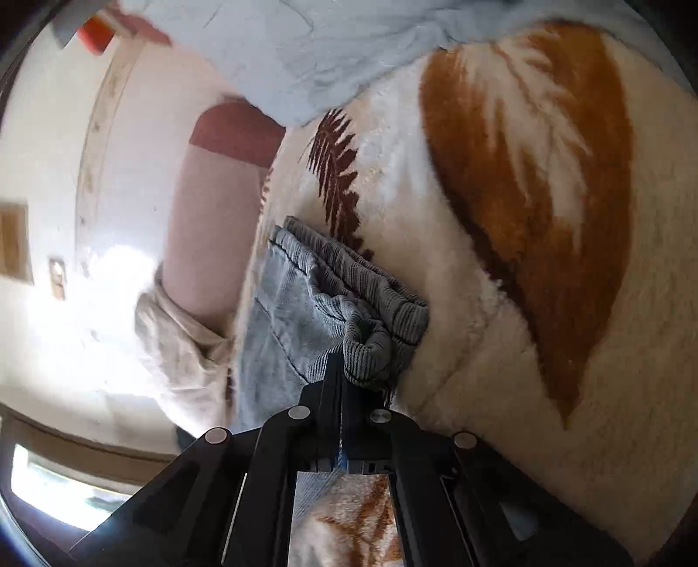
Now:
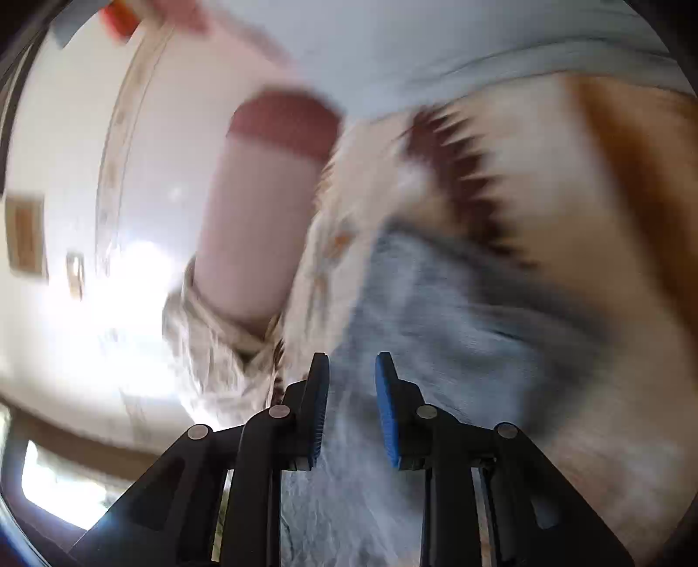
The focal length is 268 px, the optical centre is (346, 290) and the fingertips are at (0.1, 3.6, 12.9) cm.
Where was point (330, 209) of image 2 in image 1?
[267, 211]
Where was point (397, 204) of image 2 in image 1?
[298, 205]
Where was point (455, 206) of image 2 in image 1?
[332, 200]
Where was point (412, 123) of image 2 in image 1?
[320, 127]
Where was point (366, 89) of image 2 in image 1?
[285, 97]
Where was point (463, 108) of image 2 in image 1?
[352, 107]
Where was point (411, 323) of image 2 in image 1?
[284, 308]
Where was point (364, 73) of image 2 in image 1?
[278, 83]
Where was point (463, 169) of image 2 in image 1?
[342, 166]
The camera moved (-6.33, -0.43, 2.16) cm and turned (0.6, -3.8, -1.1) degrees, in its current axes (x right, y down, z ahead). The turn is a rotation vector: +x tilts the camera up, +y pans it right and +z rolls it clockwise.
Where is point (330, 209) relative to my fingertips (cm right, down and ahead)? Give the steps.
Match in image 1: (267, 211)
Lens distortion: too large to triangulate
Depth ≈ 33.1 cm
Right of the camera ≈ -2.0 cm
Down from the camera ≈ -10.4 cm
From the fingertips = (right, down, depth) - fingertips = (-2.0, -10.4, 33.1) - (0.1, 3.6, 12.9) = (-2.1, -14.0, 20.2) cm
Between the fingers? no
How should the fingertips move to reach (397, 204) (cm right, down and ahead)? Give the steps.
Match in image 1: (298, 205)
Lens distortion: small
With the camera's turn undone = (298, 205) rotated by (-0.6, 3.8, 1.1) degrees = (318, 208)
Parallax in x = 318 - 397 = -79 px
Pixels from centre = 318 - 346 = -28 px
Depth = (focal length · move right - pixels from centre · move ahead) / parallax = (268 · (-6.33) - (-28) · 2.16) / (-79) = (-1696.44 - (-60.48)) / (-79) = -1635.96 / (-79) = 20.7 cm
Right of the camera ≈ 4.1 cm
Down from the camera ≈ -7.1 cm
From the fingertips = (right, down, depth) - fingertips = (4.1, -7.1, 20.7) - (0.1, 3.6, 12.9) = (4.0, -10.7, 7.8) cm
Between the fingers? no
